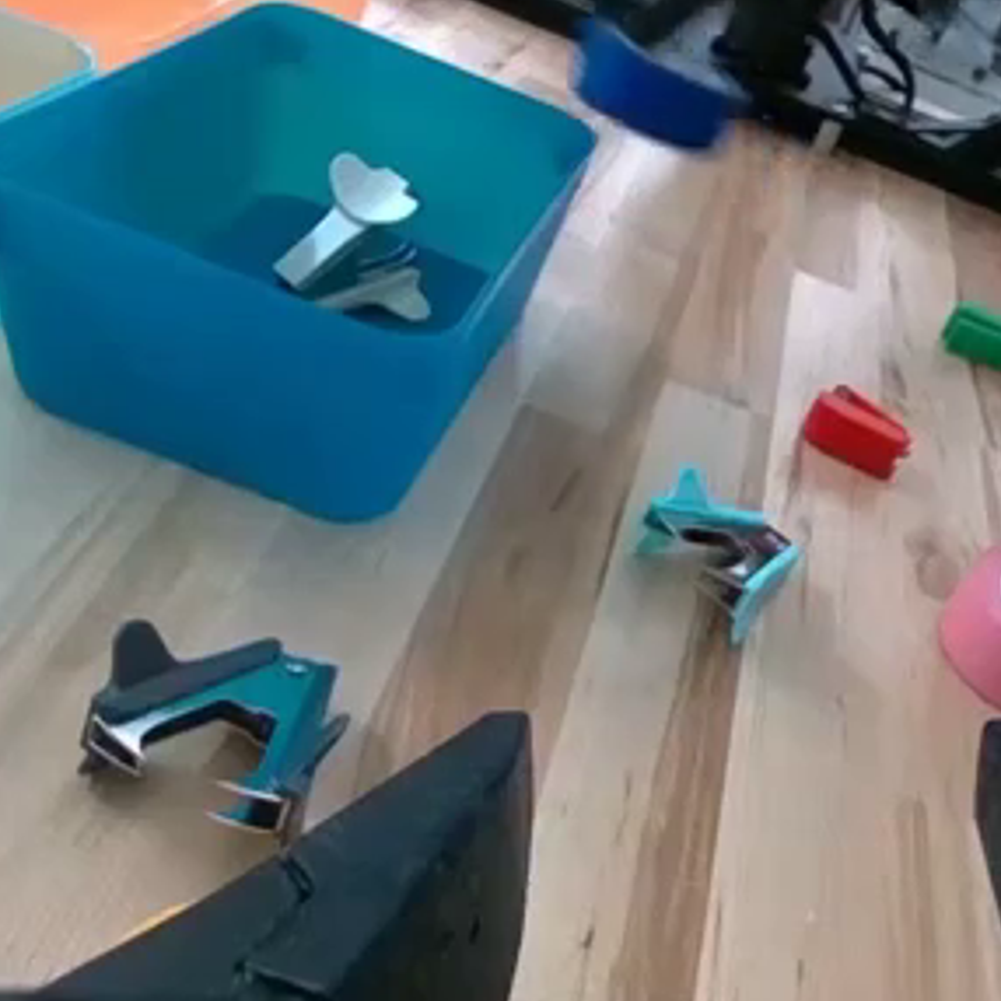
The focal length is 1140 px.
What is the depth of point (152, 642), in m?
0.242
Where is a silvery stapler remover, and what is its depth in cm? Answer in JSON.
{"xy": [355, 239], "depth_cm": 37.3}
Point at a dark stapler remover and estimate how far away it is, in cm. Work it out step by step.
Location: (215, 712)
Edges: (110, 676), (322, 758)
Size in the image = √((322 - 110)² + (758 - 676)²) = 227 px
Real size ≈ 4.5 cm
Depth = focal length × real size / size in the image = 1140 × 4.5 / 227 = 22.6 cm
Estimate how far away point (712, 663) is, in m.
0.324
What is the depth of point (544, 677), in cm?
29.7
